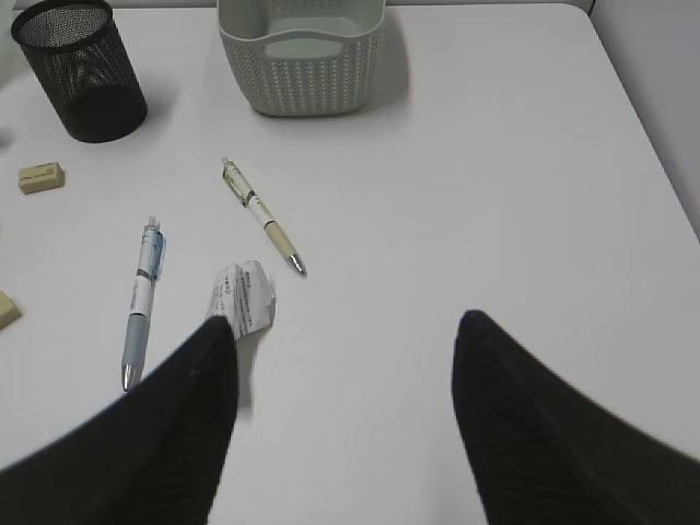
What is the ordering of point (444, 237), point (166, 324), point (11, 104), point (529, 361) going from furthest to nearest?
point (11, 104)
point (444, 237)
point (166, 324)
point (529, 361)

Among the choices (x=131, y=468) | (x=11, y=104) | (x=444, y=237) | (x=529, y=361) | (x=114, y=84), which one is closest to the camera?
(x=131, y=468)

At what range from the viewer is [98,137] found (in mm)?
497

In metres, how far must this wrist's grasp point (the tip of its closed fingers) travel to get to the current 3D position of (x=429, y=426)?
0.237

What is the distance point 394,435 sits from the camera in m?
0.332

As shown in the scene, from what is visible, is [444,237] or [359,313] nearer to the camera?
[359,313]

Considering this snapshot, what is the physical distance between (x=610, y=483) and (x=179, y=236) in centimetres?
40.7

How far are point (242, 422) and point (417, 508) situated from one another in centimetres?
11.7

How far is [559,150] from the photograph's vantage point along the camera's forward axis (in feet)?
1.584

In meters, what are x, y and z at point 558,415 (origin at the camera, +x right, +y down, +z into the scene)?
(0.030, 0.025, 0.079)

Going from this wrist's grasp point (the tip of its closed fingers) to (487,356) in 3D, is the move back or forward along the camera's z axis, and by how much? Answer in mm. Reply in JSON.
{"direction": "back", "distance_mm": 24}

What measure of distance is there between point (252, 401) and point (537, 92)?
39.8cm

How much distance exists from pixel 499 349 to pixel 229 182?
1.291 feet

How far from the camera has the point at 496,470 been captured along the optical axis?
0.095 meters

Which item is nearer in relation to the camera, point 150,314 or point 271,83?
point 150,314

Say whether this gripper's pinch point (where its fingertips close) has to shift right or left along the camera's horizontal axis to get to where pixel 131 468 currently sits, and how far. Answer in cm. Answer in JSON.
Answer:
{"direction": "left", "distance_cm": 2.6}

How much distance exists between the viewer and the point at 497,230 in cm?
42.9

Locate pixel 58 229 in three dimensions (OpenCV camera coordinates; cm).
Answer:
(-23.8, -1.1, 43.9)

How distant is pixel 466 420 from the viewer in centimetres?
11.1

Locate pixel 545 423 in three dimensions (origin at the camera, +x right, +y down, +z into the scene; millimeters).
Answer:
(27, 26, 77)

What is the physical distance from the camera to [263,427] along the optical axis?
337 millimetres

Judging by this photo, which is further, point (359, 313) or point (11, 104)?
point (11, 104)

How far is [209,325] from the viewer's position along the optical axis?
11.2cm

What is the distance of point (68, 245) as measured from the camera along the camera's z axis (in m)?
0.428

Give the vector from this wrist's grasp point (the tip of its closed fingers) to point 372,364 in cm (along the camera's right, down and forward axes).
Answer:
(1.5, 5.7, 23.9)

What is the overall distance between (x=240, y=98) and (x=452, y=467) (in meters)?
0.390

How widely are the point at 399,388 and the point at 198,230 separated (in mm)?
206
